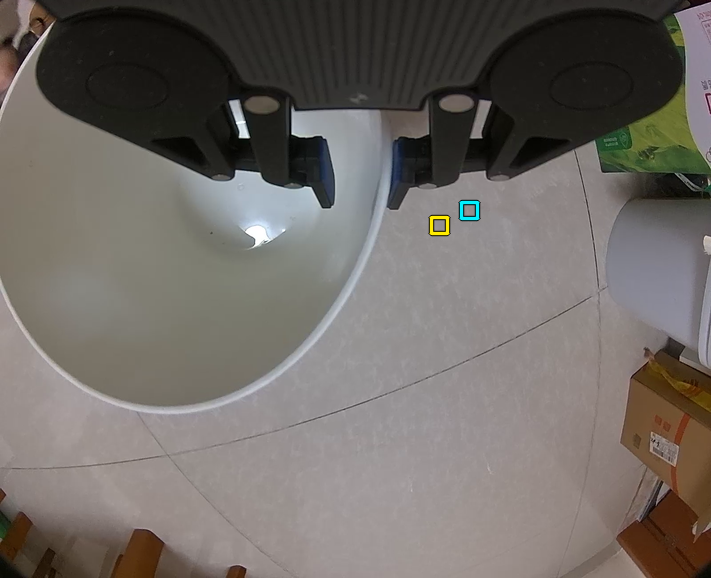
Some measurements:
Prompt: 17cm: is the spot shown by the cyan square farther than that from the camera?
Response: yes

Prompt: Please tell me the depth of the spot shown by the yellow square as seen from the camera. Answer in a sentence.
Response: From the lens, the spot shown by the yellow square is about 41.1cm away.

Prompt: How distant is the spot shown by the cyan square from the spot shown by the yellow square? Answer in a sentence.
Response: The estimated distance from the spot shown by the cyan square to the spot shown by the yellow square is 4.6cm.

